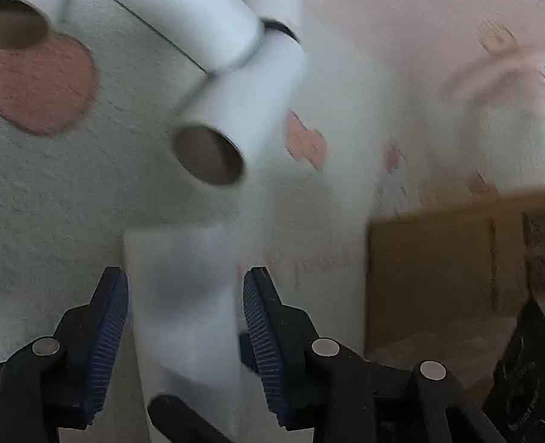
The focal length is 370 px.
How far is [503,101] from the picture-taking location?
0.511 meters

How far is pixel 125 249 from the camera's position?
152 millimetres

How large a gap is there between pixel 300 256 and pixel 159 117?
14.1 centimetres

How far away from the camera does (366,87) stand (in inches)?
15.75

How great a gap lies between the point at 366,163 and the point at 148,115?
0.255 m

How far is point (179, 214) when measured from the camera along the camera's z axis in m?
0.183

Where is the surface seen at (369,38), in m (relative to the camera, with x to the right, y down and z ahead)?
(0.133, -0.224, 0.417)

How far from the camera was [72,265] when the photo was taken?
0.136 meters

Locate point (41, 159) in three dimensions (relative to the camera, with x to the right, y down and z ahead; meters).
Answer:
(-0.093, -0.024, 0.127)

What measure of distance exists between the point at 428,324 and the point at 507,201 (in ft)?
0.399

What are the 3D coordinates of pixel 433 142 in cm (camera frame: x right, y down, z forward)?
(27.7, -12.3, 57.3)

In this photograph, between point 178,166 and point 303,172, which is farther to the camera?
point 303,172

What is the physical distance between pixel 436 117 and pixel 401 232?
35.3 cm

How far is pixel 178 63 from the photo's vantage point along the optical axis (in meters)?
0.189

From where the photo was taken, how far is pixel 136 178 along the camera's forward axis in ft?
0.538

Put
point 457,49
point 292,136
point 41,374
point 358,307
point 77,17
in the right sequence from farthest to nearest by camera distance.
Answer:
point 457,49 → point 358,307 → point 292,136 → point 77,17 → point 41,374

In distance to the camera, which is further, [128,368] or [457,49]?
[457,49]

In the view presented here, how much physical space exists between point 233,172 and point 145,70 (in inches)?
2.79

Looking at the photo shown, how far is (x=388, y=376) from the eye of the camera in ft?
0.262

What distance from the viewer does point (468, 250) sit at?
282mm

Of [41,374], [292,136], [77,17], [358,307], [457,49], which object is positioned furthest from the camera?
[457,49]

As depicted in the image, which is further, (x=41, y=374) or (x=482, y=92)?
(x=482, y=92)

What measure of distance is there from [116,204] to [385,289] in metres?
0.260
